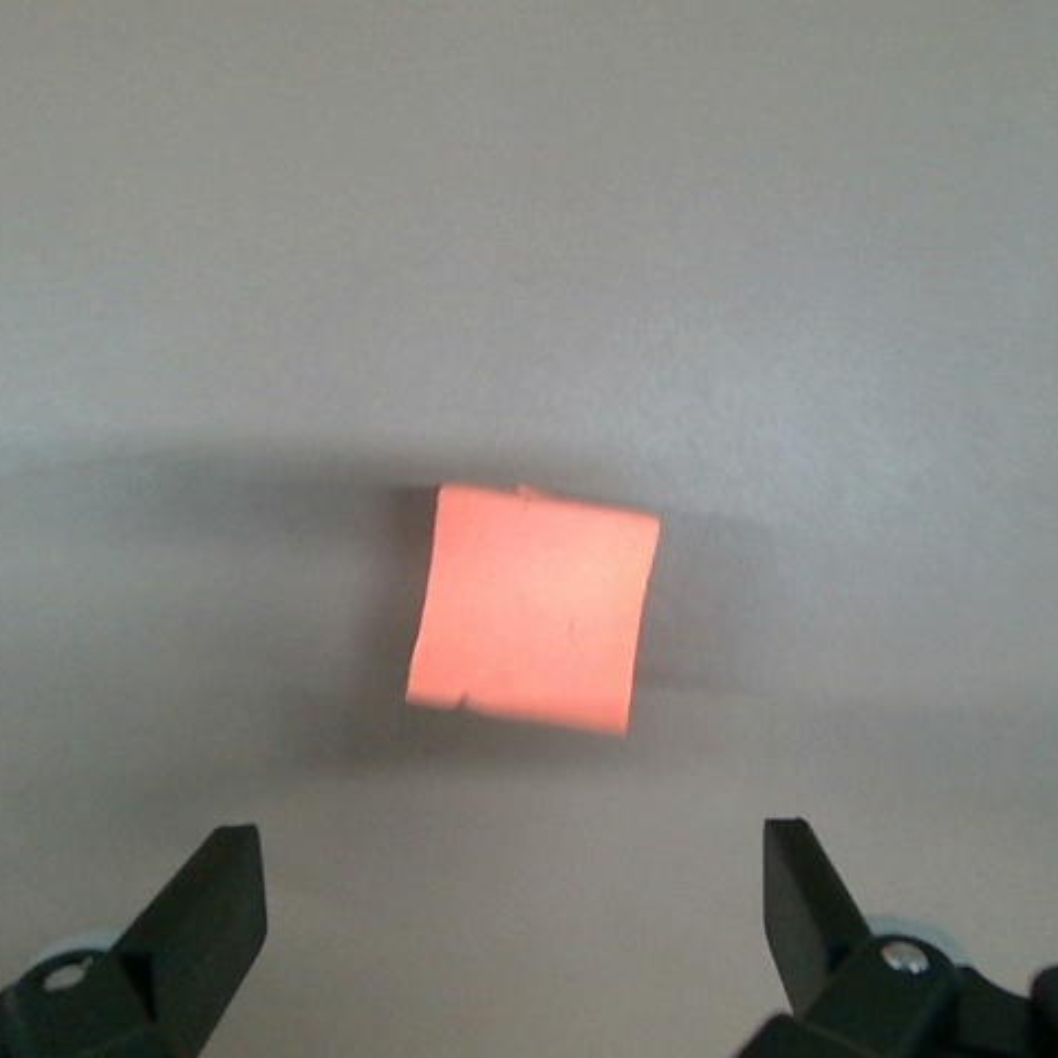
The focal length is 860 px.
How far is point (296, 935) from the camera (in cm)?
28.8
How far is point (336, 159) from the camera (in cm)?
27.9
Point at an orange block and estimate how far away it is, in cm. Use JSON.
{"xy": [534, 600], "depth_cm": 24.9}
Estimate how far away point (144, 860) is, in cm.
28.7
